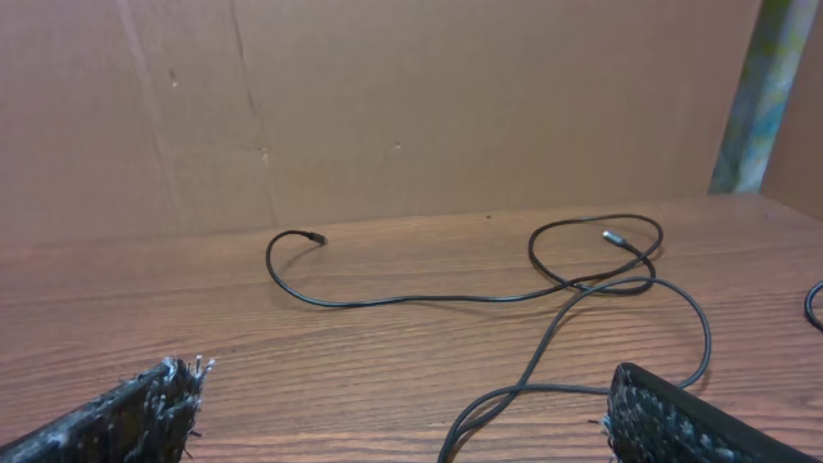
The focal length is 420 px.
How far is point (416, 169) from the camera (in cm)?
61.5
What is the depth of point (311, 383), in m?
0.348
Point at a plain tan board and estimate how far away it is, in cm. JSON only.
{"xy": [446, 107], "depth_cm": 58.1}
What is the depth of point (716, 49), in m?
0.559
